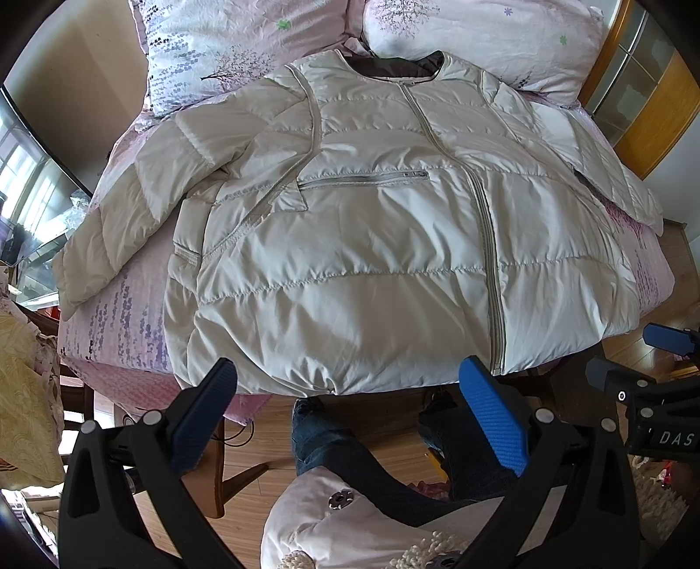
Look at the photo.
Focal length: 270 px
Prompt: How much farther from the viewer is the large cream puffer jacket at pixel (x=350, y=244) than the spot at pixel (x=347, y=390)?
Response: Along the optical axis, the large cream puffer jacket at pixel (x=350, y=244) is offset behind the spot at pixel (x=347, y=390) by 1 in.

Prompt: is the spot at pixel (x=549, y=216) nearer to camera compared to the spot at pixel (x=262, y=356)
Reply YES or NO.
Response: NO

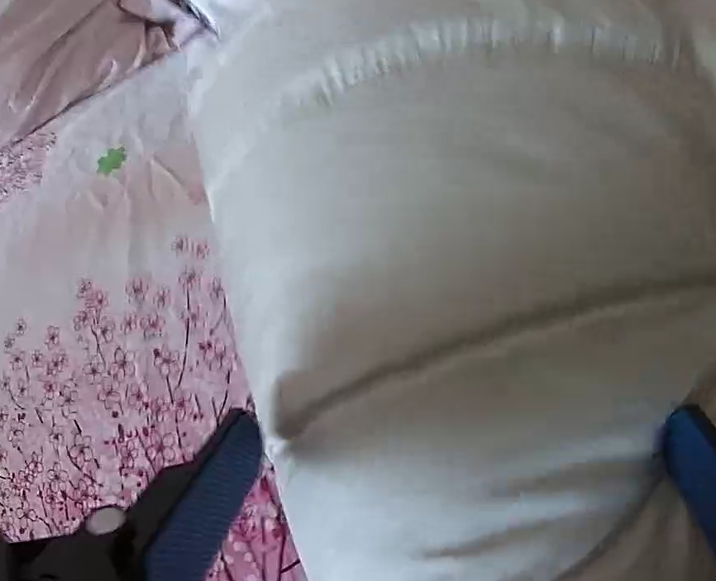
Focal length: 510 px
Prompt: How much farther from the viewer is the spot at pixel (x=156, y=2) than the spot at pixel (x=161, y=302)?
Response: Along the optical axis, the spot at pixel (x=156, y=2) is offset behind the spot at pixel (x=161, y=302) by 3 in.

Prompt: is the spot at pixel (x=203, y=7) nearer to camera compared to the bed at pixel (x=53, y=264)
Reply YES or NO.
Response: NO

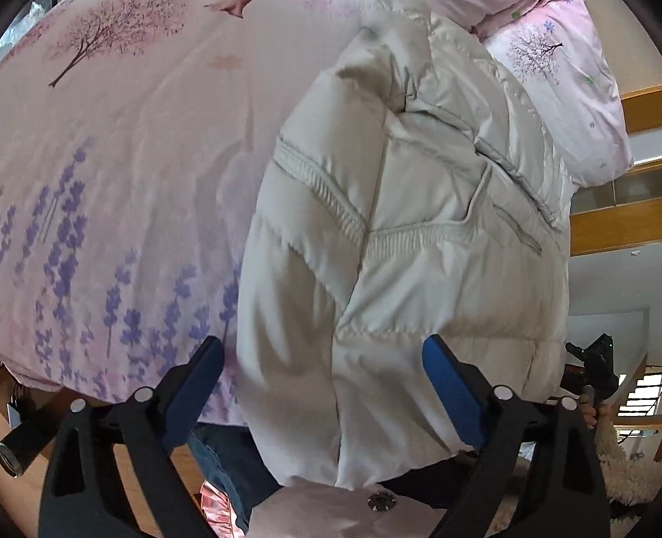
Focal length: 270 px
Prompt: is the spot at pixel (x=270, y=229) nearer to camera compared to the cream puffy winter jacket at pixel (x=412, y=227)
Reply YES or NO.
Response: YES

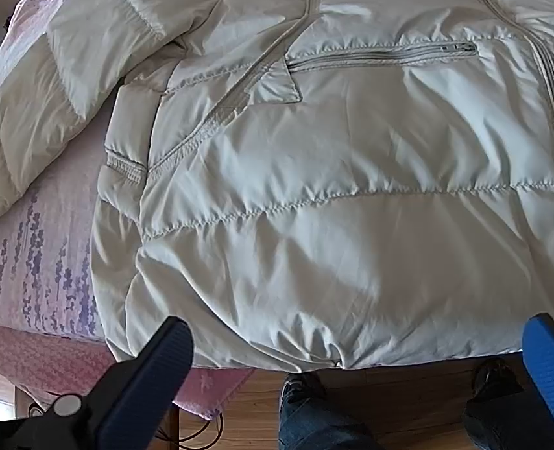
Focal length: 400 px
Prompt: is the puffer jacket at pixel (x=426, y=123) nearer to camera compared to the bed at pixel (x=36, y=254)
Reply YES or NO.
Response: YES

